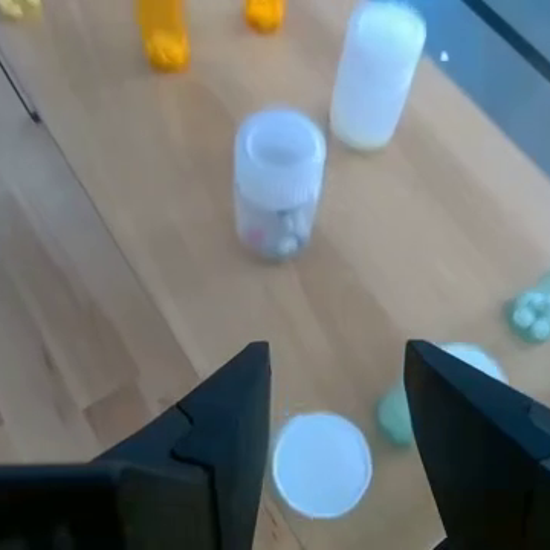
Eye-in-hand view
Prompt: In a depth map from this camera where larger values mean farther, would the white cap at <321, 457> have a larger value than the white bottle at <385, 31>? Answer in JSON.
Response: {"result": "no"}

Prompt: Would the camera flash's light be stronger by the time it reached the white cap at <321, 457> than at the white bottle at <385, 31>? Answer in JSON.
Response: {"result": "yes"}

